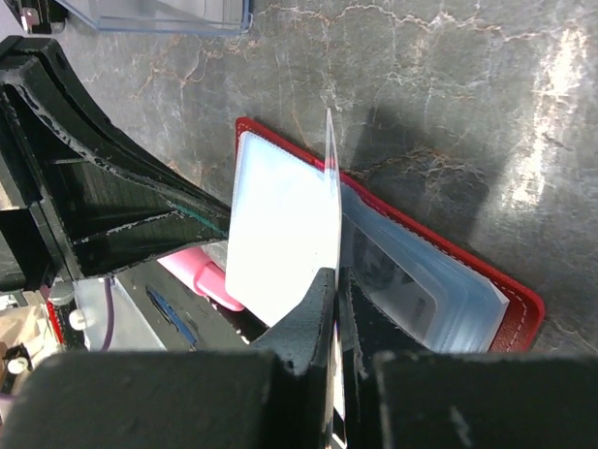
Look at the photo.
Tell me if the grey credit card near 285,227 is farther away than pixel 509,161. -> yes
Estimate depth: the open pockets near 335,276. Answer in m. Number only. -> 0.129
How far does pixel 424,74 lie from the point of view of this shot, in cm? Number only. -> 12.4
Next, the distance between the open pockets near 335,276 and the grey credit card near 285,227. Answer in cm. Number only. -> 6.5
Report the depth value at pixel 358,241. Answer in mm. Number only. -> 157
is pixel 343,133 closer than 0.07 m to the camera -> no
